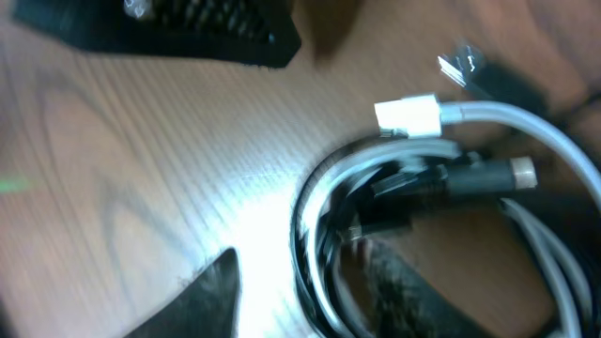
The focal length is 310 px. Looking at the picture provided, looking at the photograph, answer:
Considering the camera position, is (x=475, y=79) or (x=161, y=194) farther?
(x=161, y=194)

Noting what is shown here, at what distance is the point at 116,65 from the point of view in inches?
7.96

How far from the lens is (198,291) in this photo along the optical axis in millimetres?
67

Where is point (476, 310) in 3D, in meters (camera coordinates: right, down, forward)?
(0.075, 0.060, 0.127)

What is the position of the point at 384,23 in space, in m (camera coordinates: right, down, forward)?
(0.040, -0.067, 0.140)

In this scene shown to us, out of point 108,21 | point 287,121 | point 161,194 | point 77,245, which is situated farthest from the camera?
point 77,245

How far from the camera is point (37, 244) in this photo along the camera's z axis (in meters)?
0.235

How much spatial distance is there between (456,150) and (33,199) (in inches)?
11.70

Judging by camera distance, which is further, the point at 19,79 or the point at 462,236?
the point at 19,79

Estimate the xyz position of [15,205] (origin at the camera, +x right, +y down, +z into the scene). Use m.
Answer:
(-0.230, 0.031, 0.245)

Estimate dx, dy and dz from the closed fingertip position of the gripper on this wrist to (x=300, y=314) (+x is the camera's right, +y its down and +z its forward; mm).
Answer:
(2, 41, 61)

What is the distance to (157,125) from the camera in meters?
0.190

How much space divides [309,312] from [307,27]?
0.136 metres

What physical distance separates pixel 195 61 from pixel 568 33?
17.5 cm

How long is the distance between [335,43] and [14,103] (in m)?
0.267

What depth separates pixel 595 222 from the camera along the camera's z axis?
0.113 m

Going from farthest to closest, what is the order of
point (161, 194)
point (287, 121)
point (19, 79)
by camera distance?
point (19, 79)
point (161, 194)
point (287, 121)

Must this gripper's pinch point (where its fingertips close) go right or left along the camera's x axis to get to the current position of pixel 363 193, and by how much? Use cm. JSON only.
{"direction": "right", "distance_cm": 2.8}

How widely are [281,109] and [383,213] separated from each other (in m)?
0.073

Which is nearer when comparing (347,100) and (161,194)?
(347,100)

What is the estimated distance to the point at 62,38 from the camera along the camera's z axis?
0.077 meters

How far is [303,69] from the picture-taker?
0.506 ft

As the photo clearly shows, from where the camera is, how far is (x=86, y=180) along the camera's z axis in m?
0.214

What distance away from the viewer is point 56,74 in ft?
0.739

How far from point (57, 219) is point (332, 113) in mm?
222

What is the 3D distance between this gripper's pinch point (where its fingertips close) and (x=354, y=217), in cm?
4.5

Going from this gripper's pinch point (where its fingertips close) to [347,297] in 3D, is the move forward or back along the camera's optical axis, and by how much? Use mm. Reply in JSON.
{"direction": "forward", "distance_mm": 47}
